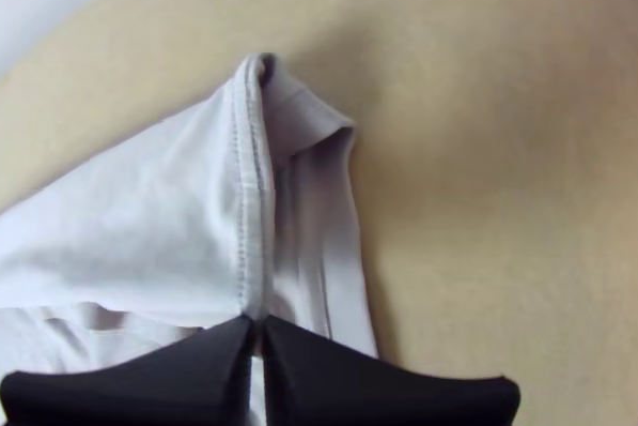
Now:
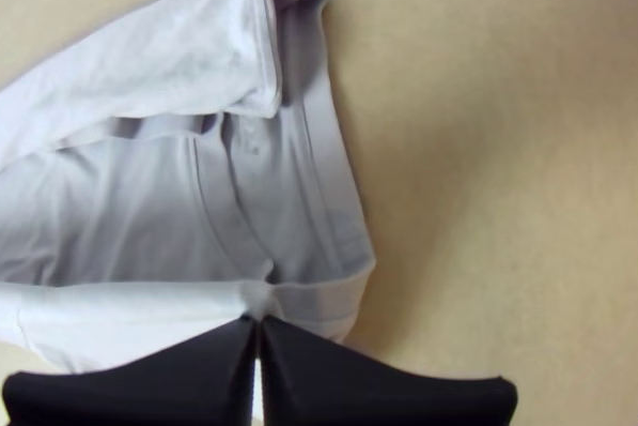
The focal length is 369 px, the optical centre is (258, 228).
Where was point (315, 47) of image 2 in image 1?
[339, 220]
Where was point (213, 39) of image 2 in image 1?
[188, 228]
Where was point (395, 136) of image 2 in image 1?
[450, 351]
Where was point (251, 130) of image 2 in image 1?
hidden
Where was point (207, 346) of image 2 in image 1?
on the gripper
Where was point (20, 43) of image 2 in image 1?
[1, 168]
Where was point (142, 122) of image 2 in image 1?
[123, 315]
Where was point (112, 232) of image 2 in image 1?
hidden
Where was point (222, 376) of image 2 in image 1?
on the gripper
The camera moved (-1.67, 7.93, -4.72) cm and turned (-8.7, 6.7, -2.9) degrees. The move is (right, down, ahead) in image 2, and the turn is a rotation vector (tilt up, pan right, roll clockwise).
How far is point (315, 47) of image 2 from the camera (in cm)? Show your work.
Same point in image 1: (339, 220)
Lens distortion: too large to triangulate
Depth ≈ 19.0 cm
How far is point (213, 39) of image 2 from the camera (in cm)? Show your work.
Same point in image 1: (188, 228)
Lens distortion: too large to triangulate
Depth ≈ 17.7 cm
